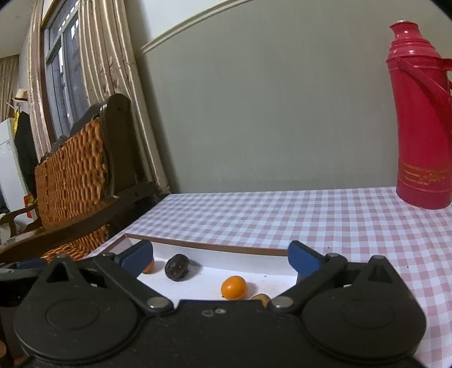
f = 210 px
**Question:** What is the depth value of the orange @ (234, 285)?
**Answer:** 23 cm

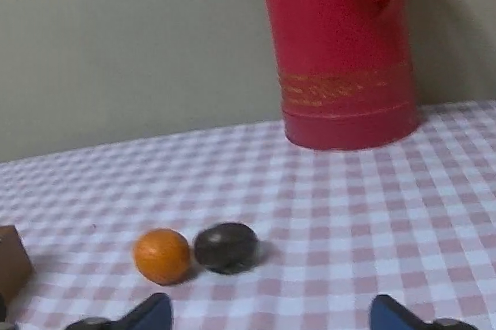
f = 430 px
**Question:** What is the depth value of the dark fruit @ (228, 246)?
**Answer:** 26 cm

